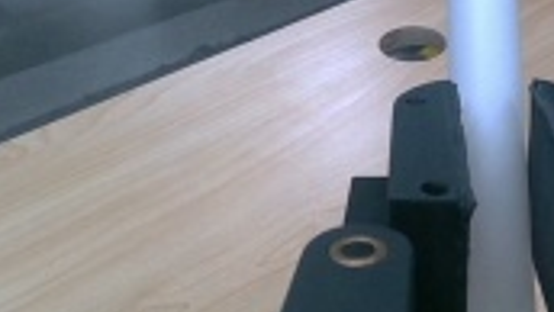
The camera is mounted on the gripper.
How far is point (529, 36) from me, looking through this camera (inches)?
18.9
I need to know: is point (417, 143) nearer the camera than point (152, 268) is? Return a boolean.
true
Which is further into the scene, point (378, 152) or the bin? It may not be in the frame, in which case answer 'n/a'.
n/a
